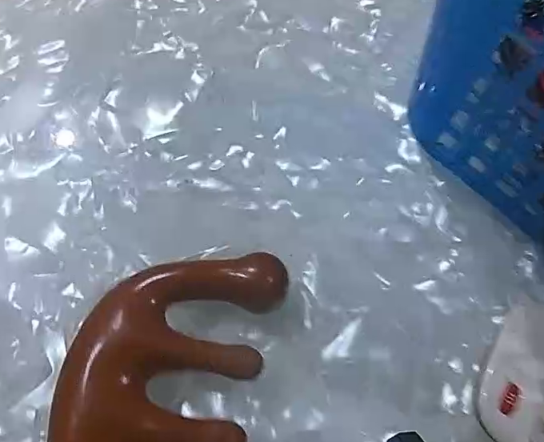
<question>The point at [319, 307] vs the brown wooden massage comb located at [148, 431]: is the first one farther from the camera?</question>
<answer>Yes.</answer>
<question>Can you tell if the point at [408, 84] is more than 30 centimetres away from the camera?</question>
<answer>No.</answer>
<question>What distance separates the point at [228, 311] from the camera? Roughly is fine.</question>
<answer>~14 centimetres.</answer>
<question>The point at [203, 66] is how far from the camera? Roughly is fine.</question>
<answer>~18 centimetres.</answer>
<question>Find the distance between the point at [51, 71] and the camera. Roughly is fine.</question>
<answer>~17 centimetres.</answer>
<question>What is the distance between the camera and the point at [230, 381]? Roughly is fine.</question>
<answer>~13 centimetres.</answer>
